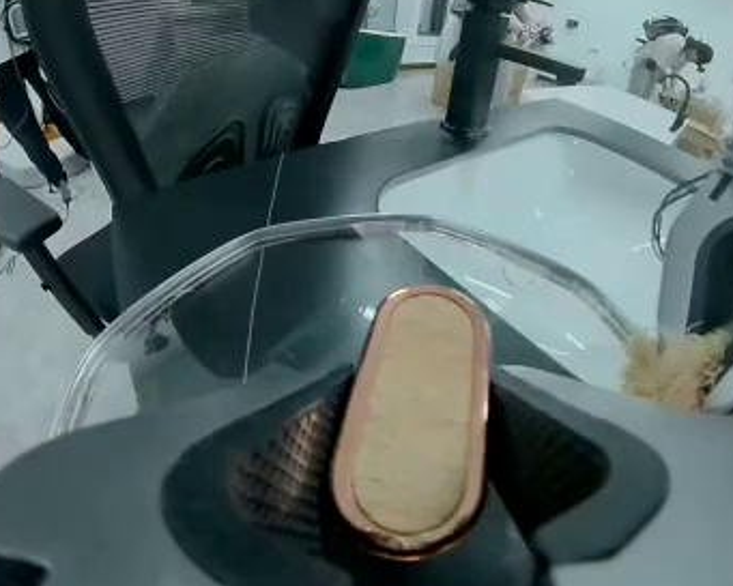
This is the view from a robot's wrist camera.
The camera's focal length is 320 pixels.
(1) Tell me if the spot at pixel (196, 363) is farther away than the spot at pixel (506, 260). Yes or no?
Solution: No
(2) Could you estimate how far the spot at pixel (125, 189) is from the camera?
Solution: Around 10.4 in
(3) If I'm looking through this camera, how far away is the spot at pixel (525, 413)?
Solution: Around 3.0 in
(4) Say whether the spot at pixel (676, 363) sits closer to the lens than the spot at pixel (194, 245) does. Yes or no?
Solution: Yes
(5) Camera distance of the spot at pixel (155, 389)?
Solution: Around 6.1 in
